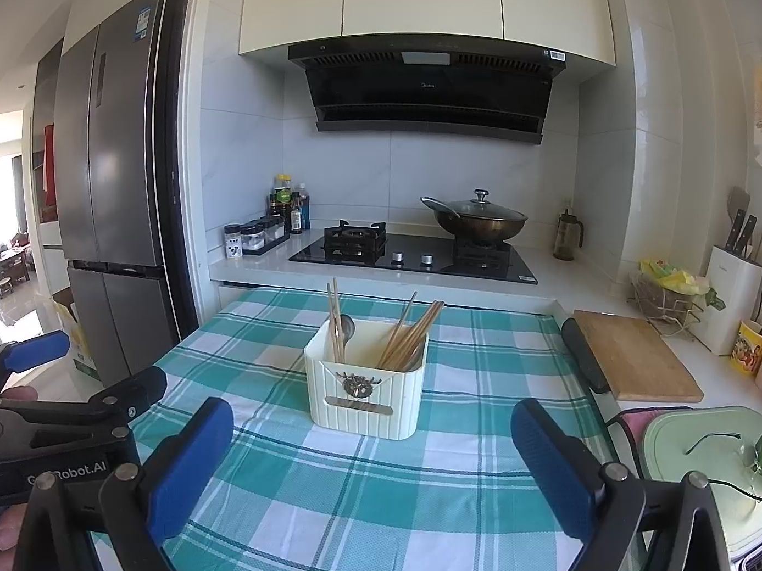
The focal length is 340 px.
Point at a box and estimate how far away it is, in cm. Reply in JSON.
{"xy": [353, 396], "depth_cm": 43.5}
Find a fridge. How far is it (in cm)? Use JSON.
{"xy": [103, 133], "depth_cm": 82.7}
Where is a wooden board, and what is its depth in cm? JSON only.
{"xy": [640, 366], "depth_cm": 45.9}
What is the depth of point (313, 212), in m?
1.44
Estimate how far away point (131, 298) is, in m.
1.06
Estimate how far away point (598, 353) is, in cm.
52.0
